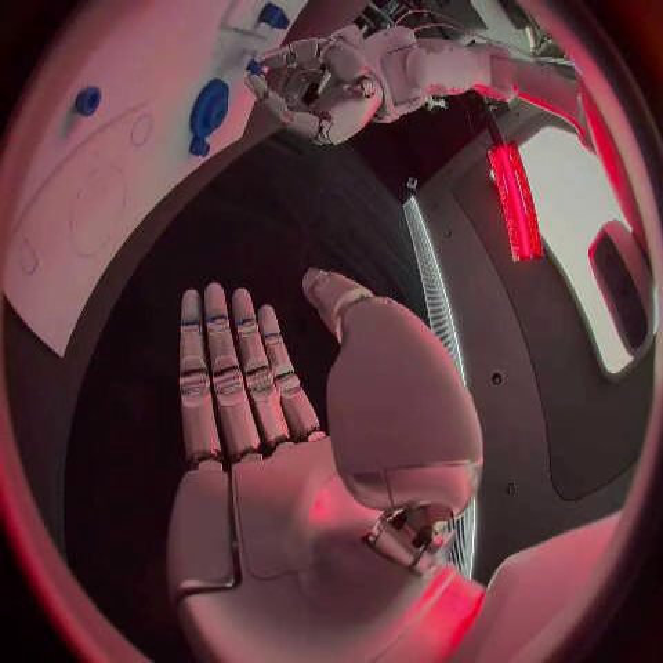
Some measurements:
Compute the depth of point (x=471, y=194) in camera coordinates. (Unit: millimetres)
Around 1680 millimetres
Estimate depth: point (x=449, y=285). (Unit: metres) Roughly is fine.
Around 1.83 metres
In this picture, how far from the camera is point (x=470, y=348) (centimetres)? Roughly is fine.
Around 146 centimetres
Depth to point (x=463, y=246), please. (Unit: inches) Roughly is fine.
Around 68 inches
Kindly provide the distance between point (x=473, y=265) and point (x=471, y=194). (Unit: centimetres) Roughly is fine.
Around 86 centimetres
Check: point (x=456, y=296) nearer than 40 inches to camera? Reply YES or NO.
NO
